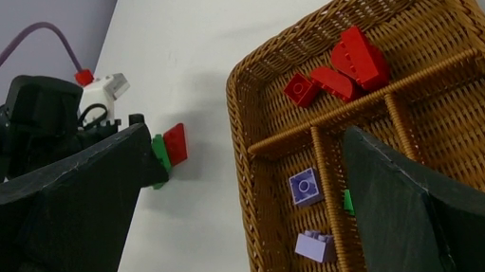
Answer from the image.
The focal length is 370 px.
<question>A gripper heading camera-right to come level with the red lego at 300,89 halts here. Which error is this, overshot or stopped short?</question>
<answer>stopped short</answer>
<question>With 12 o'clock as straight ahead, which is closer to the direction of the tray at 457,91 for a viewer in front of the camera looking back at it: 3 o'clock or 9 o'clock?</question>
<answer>9 o'clock</answer>
